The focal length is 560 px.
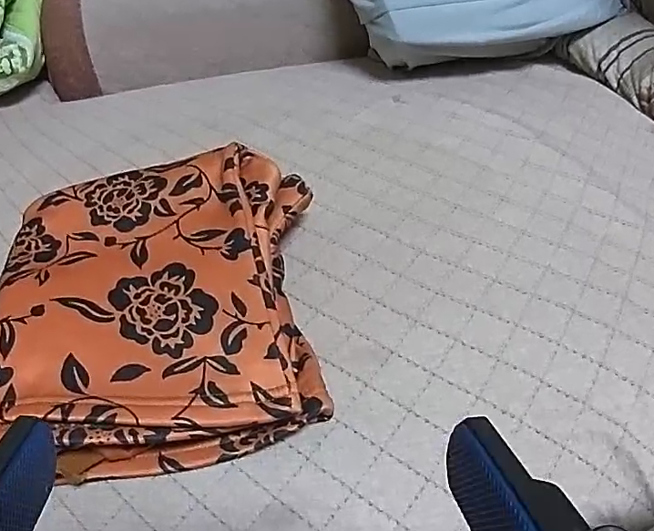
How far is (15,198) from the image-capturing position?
606 mm

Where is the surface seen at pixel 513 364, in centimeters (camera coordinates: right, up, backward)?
(13.7, -7.1, -39.2)

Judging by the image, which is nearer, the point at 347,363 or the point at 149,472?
the point at 149,472

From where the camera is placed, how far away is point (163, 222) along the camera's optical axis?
444mm

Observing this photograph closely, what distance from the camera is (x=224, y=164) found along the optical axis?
0.465 meters

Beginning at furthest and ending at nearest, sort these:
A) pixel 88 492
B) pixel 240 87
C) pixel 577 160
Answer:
pixel 240 87
pixel 577 160
pixel 88 492

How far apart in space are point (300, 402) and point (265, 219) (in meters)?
0.158

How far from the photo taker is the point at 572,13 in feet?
2.235

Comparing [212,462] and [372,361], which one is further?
[372,361]

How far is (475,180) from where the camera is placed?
0.554 metres

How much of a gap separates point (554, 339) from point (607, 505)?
0.433 feet

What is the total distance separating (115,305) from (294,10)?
574 mm

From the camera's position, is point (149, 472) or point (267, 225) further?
point (267, 225)

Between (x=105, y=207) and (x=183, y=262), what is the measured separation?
0.360ft

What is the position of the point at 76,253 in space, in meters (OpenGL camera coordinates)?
(-0.204, 0.010, -0.432)

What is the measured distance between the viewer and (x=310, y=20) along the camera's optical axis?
784mm

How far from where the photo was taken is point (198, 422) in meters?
0.330

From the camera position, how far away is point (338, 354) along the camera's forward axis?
0.415 metres

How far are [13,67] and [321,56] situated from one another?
1.577 ft

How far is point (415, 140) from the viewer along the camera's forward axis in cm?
61.5

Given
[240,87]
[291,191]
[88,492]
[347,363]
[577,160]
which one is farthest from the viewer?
[240,87]

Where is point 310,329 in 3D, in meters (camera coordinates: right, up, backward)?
(-0.013, -0.049, -0.436)

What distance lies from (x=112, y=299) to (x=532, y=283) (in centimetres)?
33.1
